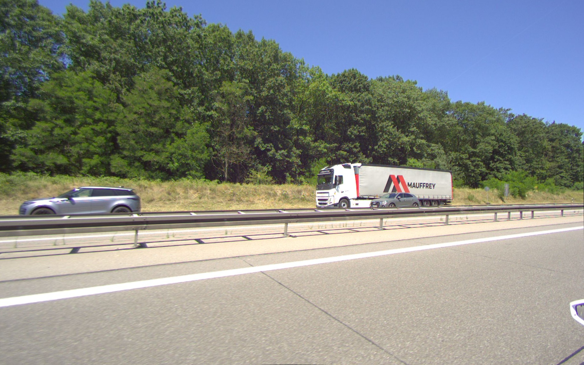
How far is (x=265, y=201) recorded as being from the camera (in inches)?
1206

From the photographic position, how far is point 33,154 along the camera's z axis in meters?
29.9

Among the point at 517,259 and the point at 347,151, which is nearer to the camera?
the point at 517,259

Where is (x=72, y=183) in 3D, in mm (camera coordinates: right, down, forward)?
(-17686, -63, 23879)

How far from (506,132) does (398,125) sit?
33.1 meters

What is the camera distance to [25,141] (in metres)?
30.4

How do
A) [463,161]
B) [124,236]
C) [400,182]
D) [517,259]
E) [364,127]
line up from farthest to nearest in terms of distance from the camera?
[463,161] > [364,127] > [400,182] > [124,236] > [517,259]

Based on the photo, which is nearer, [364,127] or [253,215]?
[253,215]

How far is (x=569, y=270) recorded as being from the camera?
5.54m

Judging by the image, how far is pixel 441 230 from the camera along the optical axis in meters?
10.1

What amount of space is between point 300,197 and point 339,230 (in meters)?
23.6

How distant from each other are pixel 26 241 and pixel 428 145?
73317 millimetres

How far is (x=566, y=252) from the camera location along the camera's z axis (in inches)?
275

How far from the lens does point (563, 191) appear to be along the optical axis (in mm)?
72443

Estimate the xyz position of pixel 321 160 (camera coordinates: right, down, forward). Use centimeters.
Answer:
(460, -398, 5046)

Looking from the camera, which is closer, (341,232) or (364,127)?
(341,232)

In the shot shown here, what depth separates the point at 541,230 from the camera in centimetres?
1055

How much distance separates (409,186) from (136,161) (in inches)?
1108

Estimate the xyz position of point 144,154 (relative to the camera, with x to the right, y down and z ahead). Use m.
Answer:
(-17.91, -3.51, 35.82)

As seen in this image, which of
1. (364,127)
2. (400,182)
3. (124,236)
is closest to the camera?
(124,236)

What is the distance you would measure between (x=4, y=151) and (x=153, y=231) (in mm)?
36888

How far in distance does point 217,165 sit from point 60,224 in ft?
144

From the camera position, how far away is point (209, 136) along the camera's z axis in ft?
139
